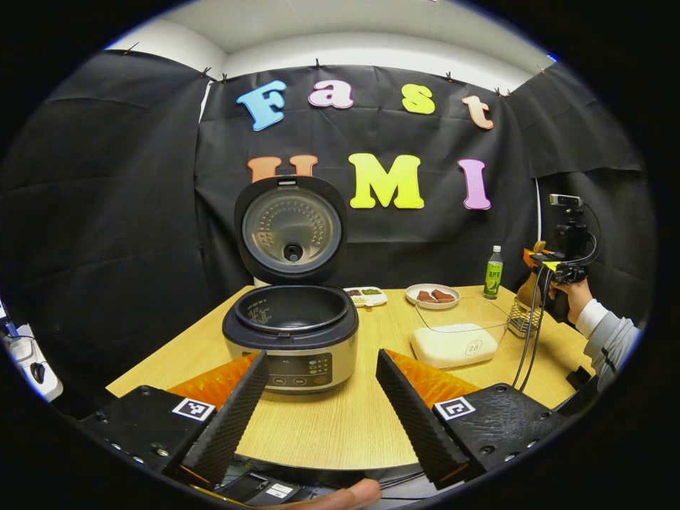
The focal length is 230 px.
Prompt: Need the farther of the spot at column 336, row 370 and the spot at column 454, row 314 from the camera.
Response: My answer is the spot at column 454, row 314.

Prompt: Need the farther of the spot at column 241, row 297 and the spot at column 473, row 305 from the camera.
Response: My answer is the spot at column 473, row 305.

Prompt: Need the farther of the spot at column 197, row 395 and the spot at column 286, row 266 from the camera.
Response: My answer is the spot at column 286, row 266.

